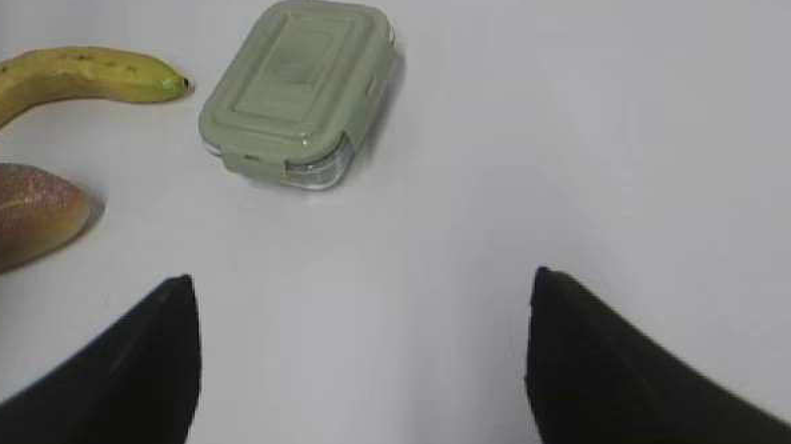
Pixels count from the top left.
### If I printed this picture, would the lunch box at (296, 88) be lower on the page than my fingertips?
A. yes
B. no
B

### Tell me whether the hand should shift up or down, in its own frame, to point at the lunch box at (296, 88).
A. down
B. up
A

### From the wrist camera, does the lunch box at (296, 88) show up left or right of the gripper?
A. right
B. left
B

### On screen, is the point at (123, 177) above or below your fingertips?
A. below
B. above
B

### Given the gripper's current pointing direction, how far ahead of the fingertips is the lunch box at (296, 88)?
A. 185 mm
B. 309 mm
B

